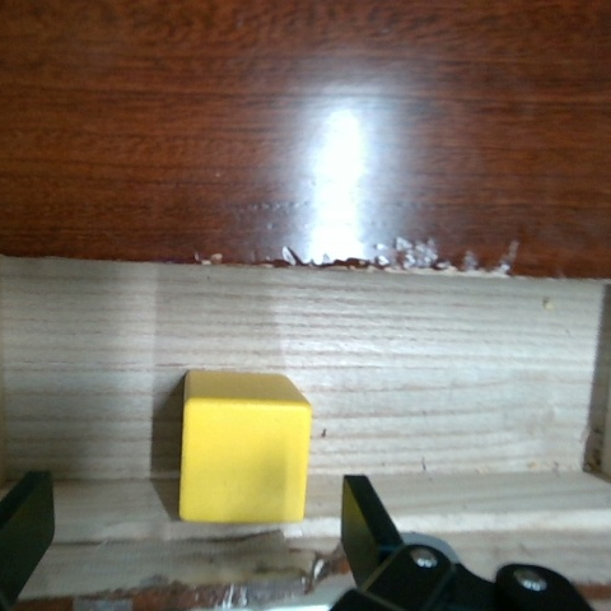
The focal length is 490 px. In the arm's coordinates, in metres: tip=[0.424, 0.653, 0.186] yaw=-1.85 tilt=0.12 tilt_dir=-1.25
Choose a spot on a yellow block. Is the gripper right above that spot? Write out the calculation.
Yellow block: pixel (247, 420)
Spot straight below the gripper: (200, 463)
Offset right in the picture ~ 0.018 m
Offset up in the picture ~ 0.017 m
Picture right, in the arm's axes = (cos(yaw), sin(yaw)) = (cos(-1.85), sin(-1.85)) = (-0.276, -0.961)
Picture up, in the arm's axes = (-sin(yaw), cos(yaw)) = (0.961, -0.276)
Move = offset right * picture right + offset up * picture up = 0.018 * (-0.276, -0.961) + 0.017 * (0.961, -0.276) = (0.011, -0.022) m
Target = tip + move = (0.424, 0.653) + (0.011, -0.022) = (0.435, 0.631) m
Distance to move = sqrt(0.011**2 + (-0.022)**2) = 0.025 m
Lined up (within 0.02 m)? 0.025 >= 0.02, so no
